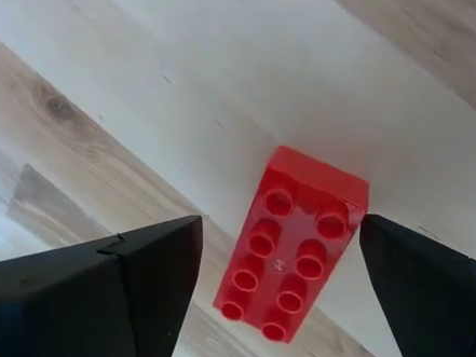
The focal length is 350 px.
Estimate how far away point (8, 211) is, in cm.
17.8
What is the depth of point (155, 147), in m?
0.135
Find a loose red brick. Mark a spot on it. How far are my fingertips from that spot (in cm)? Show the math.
Where the fingertips would meet: pixel (280, 231), depth ≈ 11.0 cm
Loose red brick: pixel (293, 247), depth ≈ 10.6 cm
Forward = object depth - fingertip depth = 10.6 - 11.0 = -0.4 cm
Right of the fingertips ≈ 0.4 cm
Down from the fingertips ≈ 0.4 cm
Straight-line distance = sqrt(forward^2 + right^2 + down^2) = sqrt((-0.4)^2 + 0.4^2 + 0.4^2) = 0.7 cm
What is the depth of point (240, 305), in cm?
11.5
